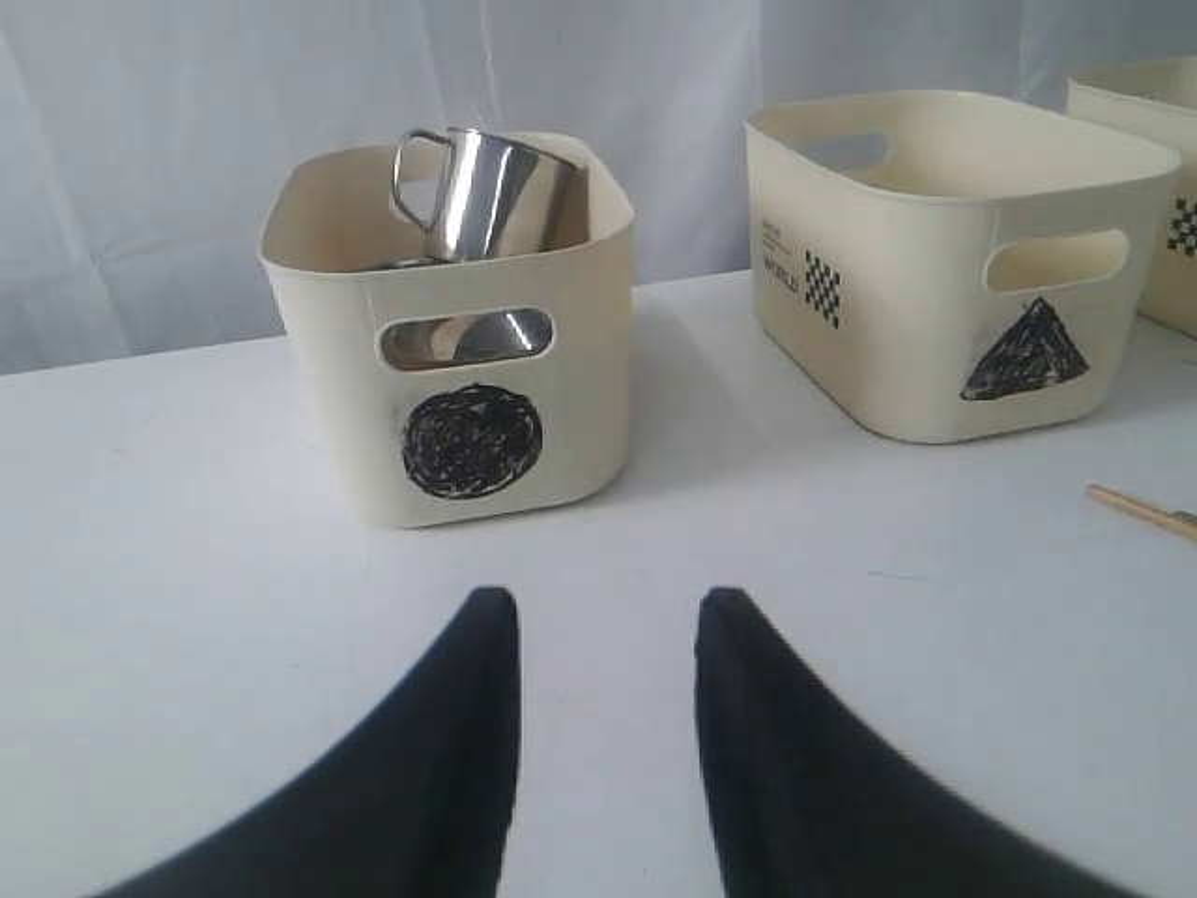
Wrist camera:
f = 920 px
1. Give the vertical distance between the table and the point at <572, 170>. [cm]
13.6
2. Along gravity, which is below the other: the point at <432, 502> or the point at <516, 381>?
point at <432, 502>
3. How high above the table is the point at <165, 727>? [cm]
0.0
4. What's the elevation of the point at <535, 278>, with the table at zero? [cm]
13.5
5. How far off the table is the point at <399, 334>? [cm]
11.2
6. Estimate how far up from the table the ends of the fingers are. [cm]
19.0
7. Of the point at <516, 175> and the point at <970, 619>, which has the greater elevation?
point at <516, 175>
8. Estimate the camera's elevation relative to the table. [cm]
27.6
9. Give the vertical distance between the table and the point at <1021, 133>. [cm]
13.1
